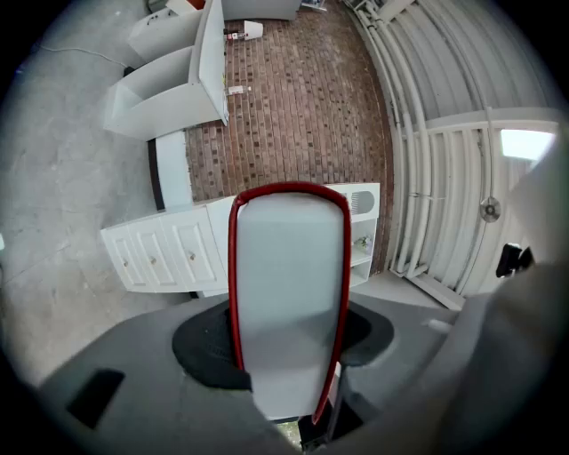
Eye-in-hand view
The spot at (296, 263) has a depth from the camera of 6.7 cm.
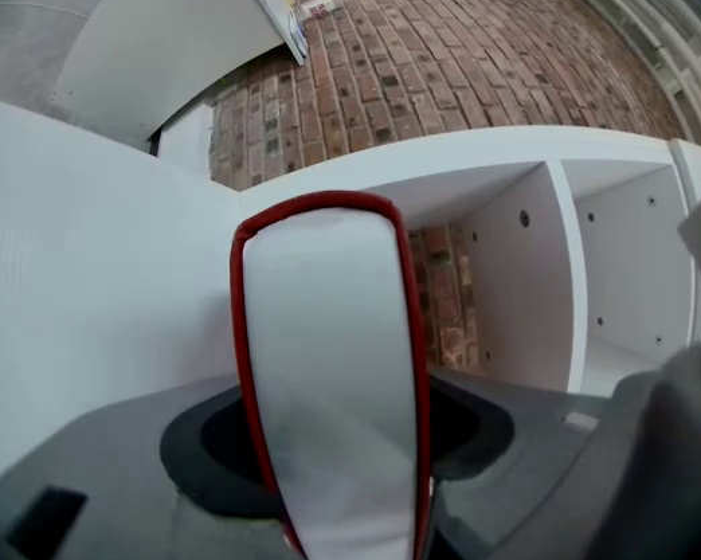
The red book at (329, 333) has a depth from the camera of 6.7 cm.
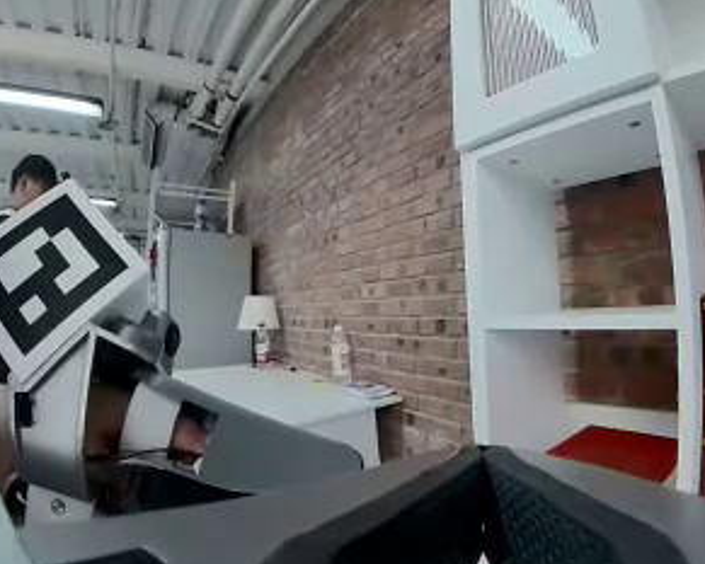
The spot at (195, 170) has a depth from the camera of 420.6 cm.
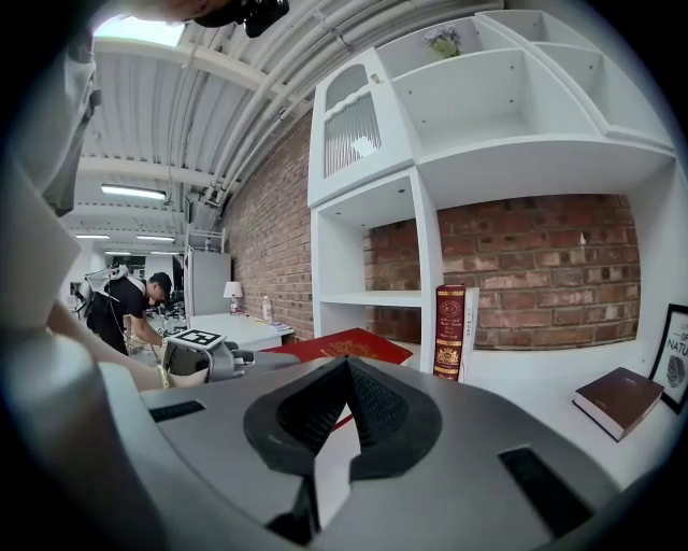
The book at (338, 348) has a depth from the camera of 26.8 cm.
